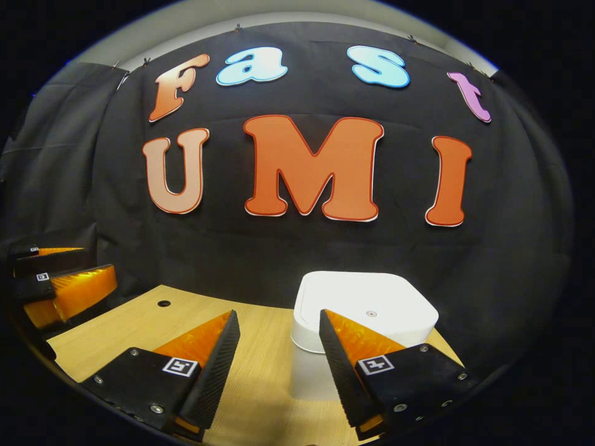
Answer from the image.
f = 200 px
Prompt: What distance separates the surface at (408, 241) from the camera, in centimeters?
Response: 47.4 cm

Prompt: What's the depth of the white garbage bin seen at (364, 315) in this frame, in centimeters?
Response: 20.7 cm

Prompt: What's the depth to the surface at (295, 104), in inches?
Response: 15.8 in

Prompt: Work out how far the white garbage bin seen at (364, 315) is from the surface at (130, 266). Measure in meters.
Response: 0.789 m

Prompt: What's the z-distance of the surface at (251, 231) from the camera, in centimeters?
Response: 51.6 cm

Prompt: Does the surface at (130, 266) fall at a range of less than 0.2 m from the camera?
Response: no

